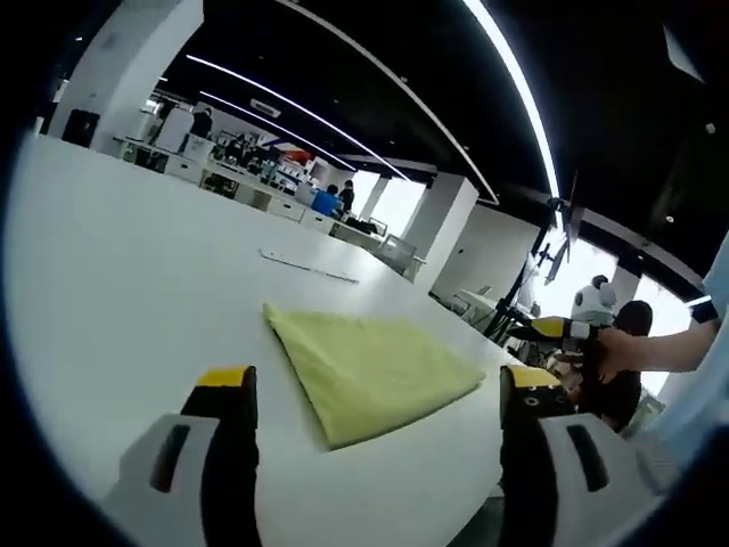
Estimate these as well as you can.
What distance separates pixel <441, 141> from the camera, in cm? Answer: About 361.9 centimetres
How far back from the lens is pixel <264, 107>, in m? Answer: About 4.400 metres
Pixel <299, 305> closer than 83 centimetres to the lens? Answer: Yes
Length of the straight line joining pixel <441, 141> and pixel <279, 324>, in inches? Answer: About 165.3 inches
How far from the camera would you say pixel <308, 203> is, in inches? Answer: About 109.8 inches
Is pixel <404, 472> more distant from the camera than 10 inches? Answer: No
